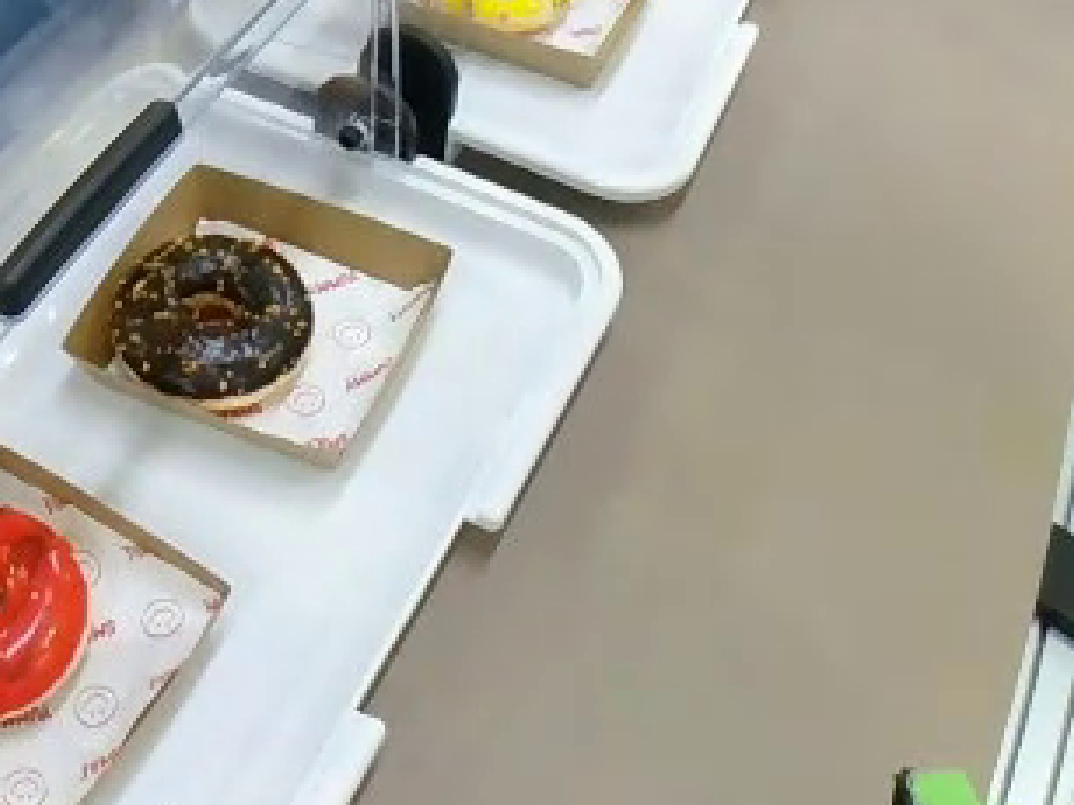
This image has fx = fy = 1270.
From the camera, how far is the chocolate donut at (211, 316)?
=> Roughly 57.3 cm from the viewpoint.
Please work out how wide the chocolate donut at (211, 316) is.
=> About 8.9 cm.
